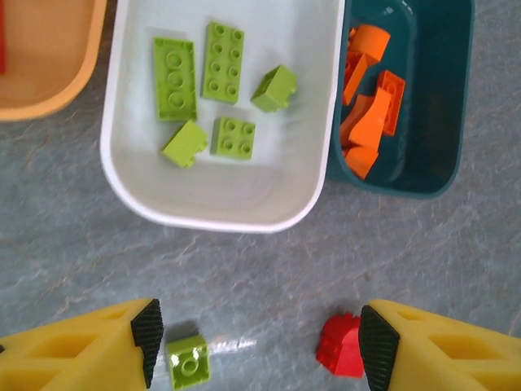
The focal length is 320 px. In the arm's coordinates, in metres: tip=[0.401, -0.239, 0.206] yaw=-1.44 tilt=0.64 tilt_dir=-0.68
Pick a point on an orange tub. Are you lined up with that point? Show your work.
Orange tub: pixel (53, 36)
Where the gripper would land, going straight down: (153, 233)
Error right in the picture ~ -0.066 m
Error up in the picture ~ 0.147 m
Picture right, in the arm's axes = (cos(yaw), sin(yaw)) = (cos(-1.44), sin(-1.44)) = (0.130, -0.991)
Picture up, in the arm's axes = (-sin(yaw), cos(yaw)) = (0.991, 0.130)
Move = error right * picture right + error up * picture up = -0.066 * (0.130, -0.991) + 0.147 * (0.991, 0.130) = (0.137, 0.085) m
Goal = tip + move = (0.401, -0.239) + (0.137, 0.085) = (0.538, -0.154) m
Distance to move = sqrt(0.137**2 + 0.085**2) = 0.161 m
Lined up (within 0.02 m)? 0.161 >= 0.02, so no
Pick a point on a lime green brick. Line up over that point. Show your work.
Lime green brick: pixel (189, 142)
Where the gripper would land, going straight down: (153, 233)
Error right in the picture ~ 0.023 m
Error up in the picture ~ 0.072 m
Picture right, in the arm's axes = (cos(yaw), sin(yaw)) = (cos(-1.44), sin(-1.44)) = (0.130, -0.991)
Picture up, in the arm's axes = (-sin(yaw), cos(yaw)) = (0.991, 0.130)
Move = error right * picture right + error up * picture up = 0.023 * (0.130, -0.991) + 0.072 * (0.991, 0.130) = (0.074, -0.013) m
Goal = tip + move = (0.401, -0.239) + (0.074, -0.013) = (0.475, -0.252) m
Distance to move = sqrt(0.074**2 + (-0.013)**2) = 0.075 m
Already lined up (within 0.02 m)? 0.075 >= 0.02, so no
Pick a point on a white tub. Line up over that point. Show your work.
White tub: pixel (266, 193)
Where the gripper would land, going straight down: (153, 233)
Error right in the picture ~ 0.098 m
Error up in the picture ~ 0.031 m
Picture right, in the arm's axes = (cos(yaw), sin(yaw)) = (cos(-1.44), sin(-1.44)) = (0.130, -0.991)
Picture up, in the arm's axes = (-sin(yaw), cos(yaw)) = (0.991, 0.130)
Move = error right * picture right + error up * picture up = 0.098 * (0.130, -0.991) + 0.031 * (0.991, 0.130) = (0.043, -0.093) m
Goal = tip + move = (0.401, -0.239) + (0.043, -0.093) = (0.444, -0.332) m
Distance to move = sqrt(0.043**2 + (-0.093)**2) = 0.102 m
Already lined up (within 0.02 m)? 0.102 >= 0.02, so no
